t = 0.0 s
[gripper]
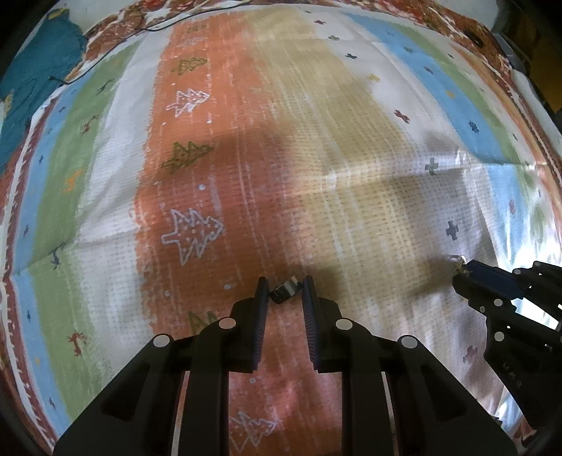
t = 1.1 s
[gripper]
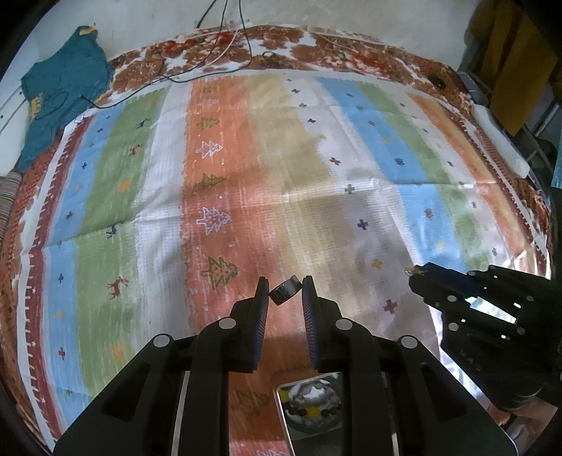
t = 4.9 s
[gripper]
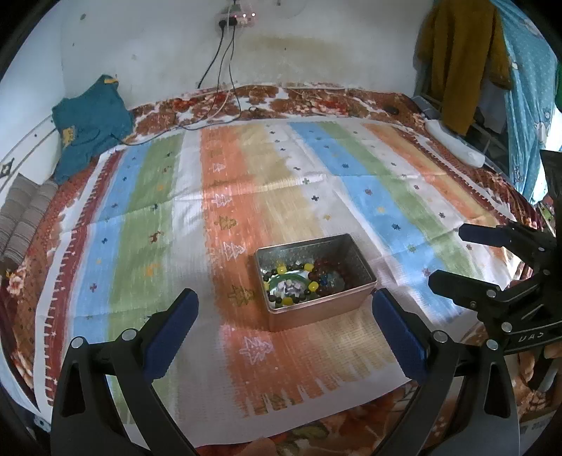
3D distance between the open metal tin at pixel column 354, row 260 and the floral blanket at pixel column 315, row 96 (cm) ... 93.1
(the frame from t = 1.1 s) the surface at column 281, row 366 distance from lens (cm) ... 19.6
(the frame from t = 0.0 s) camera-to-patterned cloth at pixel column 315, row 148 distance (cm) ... 14.7
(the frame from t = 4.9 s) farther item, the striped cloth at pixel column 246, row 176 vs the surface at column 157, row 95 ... surface at column 157, row 95
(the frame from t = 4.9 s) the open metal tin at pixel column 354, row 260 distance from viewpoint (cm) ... 29.4
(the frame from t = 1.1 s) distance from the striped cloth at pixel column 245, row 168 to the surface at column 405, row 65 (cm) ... 87.4
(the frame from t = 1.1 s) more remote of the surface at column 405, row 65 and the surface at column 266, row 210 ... surface at column 405, row 65
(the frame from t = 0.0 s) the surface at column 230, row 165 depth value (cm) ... 14.0
